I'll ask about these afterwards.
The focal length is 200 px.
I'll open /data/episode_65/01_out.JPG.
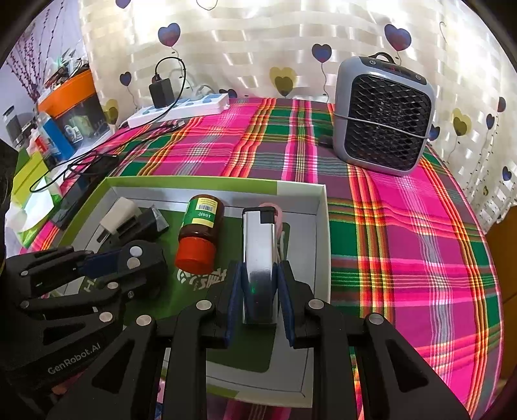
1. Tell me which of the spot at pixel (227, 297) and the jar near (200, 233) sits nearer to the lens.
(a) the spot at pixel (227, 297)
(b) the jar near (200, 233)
(a)
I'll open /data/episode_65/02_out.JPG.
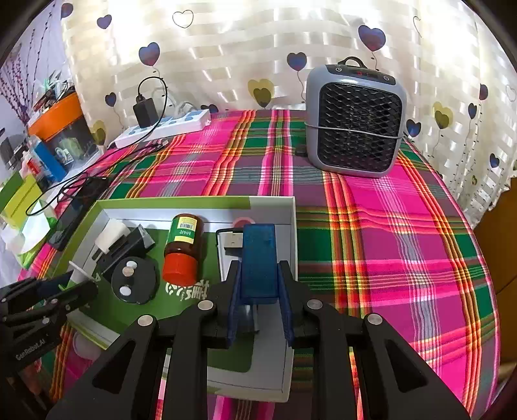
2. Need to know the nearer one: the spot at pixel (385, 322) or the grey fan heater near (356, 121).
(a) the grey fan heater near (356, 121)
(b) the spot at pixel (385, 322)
(b)
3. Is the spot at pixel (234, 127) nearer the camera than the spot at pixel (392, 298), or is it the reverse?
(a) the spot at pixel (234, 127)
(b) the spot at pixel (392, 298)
(b)
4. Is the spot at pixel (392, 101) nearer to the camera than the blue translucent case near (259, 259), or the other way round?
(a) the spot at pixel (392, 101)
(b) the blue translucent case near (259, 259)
(b)
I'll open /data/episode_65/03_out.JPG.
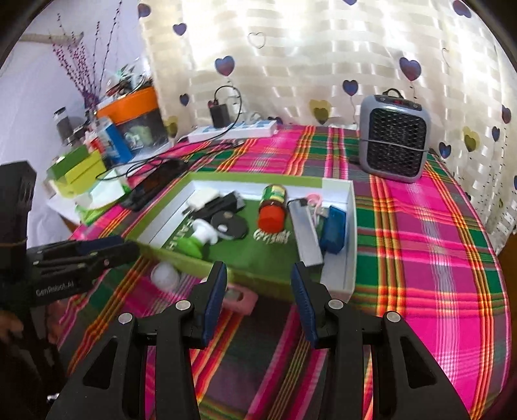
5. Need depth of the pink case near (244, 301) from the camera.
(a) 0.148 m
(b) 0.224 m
(a)
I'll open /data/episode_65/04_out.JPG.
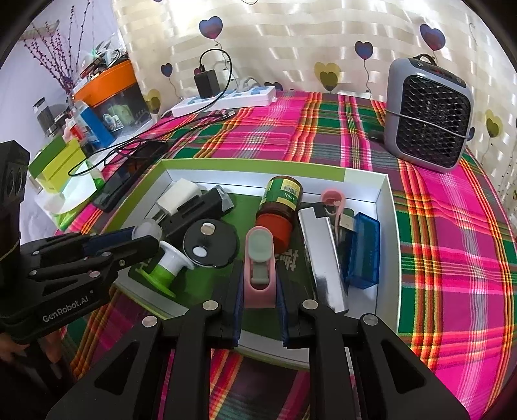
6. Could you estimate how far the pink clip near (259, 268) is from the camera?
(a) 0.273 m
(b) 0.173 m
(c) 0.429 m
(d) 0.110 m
(d)
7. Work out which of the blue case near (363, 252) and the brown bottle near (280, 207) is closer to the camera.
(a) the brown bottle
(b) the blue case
(b)
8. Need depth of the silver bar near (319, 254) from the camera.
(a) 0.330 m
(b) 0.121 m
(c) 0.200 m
(b)
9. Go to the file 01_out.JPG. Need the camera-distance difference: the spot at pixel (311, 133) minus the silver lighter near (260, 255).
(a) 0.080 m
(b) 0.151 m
(b)
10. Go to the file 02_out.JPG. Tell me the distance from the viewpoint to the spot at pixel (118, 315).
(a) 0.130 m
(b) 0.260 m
(a)
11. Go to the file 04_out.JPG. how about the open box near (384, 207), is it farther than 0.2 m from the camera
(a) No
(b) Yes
(a)
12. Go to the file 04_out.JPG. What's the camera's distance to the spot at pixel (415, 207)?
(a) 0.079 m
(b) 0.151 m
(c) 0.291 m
(b)
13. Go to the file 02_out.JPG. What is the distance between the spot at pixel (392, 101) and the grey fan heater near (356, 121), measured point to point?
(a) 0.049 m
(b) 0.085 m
(a)
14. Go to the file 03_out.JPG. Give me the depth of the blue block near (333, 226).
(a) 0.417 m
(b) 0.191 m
(b)
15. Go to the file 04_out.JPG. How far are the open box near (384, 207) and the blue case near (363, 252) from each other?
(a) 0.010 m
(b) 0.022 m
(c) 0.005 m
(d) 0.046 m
(d)
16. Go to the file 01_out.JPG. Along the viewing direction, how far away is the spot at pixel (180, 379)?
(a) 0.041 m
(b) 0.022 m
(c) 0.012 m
(a)
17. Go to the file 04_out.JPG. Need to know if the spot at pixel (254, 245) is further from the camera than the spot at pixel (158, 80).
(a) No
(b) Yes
(a)
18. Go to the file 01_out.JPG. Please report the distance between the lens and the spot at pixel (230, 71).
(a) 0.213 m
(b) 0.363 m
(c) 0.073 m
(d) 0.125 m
(b)
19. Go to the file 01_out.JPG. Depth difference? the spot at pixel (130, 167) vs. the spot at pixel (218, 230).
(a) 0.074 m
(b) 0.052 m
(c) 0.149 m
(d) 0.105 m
(d)
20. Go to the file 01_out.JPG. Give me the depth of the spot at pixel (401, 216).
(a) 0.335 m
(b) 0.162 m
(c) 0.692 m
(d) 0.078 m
(b)
